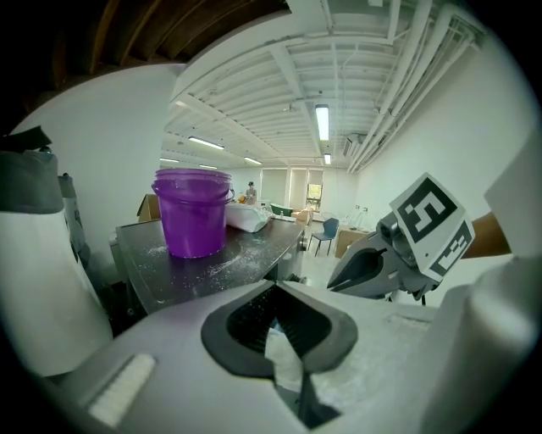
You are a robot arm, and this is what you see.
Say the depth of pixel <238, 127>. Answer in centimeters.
Approximately 262.1 cm
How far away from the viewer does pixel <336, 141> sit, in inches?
Approximately 114.2 in
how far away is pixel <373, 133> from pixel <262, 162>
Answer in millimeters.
Approximately 3524 mm
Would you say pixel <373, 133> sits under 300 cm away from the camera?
Yes
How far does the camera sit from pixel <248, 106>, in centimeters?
Approximately 190.2 cm
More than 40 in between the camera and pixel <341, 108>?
Yes
